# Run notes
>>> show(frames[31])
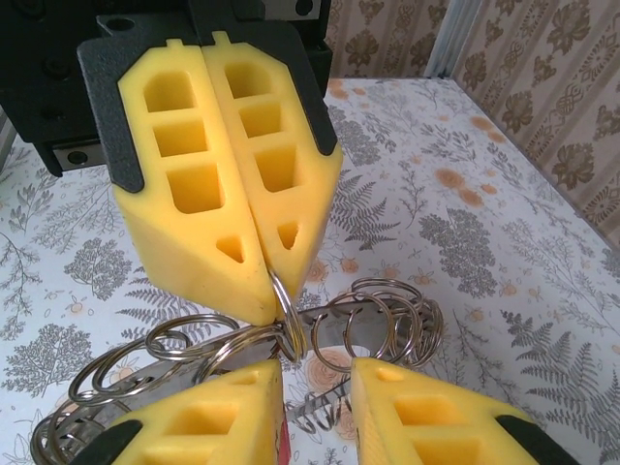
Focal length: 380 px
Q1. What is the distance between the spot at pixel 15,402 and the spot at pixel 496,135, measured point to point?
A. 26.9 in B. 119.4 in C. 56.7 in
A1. A

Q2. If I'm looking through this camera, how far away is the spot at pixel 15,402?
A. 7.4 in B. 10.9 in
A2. B

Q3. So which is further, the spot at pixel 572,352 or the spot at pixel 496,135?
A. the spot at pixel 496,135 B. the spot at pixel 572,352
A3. A

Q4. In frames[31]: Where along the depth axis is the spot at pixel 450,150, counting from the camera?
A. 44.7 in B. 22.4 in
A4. B

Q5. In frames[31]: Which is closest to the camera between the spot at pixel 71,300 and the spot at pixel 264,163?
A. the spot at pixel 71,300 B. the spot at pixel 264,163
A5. B

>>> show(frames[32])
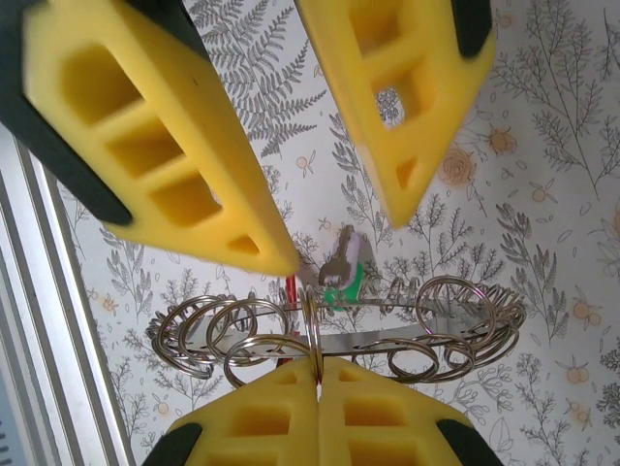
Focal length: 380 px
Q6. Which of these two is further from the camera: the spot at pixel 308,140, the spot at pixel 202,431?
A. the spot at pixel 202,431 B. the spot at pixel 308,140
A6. B

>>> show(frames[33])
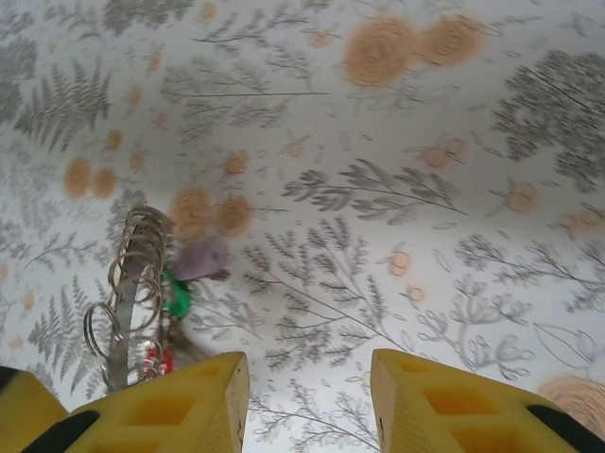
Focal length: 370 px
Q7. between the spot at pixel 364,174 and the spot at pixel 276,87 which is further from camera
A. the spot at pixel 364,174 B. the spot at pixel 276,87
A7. B

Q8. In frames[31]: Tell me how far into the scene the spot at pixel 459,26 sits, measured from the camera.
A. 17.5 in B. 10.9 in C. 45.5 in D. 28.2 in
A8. D

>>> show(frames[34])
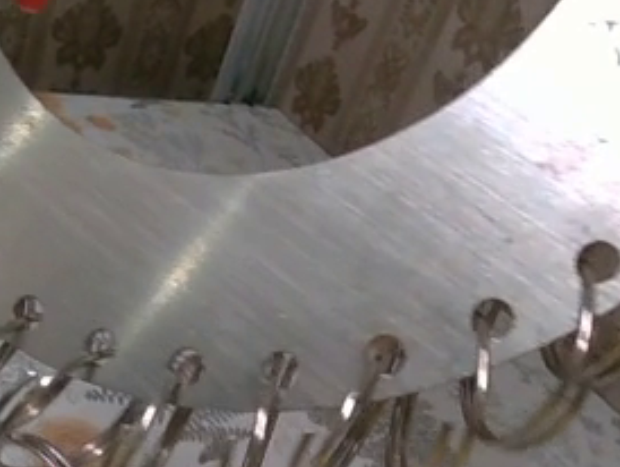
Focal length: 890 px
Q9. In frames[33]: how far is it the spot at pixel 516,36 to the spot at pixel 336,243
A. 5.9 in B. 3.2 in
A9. A

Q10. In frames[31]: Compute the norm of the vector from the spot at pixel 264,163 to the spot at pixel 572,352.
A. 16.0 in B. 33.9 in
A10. A

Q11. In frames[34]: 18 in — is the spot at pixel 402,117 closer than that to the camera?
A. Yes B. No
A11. B

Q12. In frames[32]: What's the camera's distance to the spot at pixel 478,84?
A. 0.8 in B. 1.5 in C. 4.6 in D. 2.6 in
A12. D

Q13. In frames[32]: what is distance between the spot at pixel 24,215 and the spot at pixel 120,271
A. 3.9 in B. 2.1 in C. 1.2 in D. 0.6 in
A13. A

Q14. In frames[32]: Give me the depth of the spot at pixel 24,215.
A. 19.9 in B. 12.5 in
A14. B

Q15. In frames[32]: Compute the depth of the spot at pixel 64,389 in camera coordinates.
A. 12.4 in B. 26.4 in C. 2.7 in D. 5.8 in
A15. A

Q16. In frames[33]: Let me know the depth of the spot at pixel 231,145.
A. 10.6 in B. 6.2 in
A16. A

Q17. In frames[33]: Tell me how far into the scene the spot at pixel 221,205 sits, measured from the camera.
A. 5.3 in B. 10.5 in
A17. B

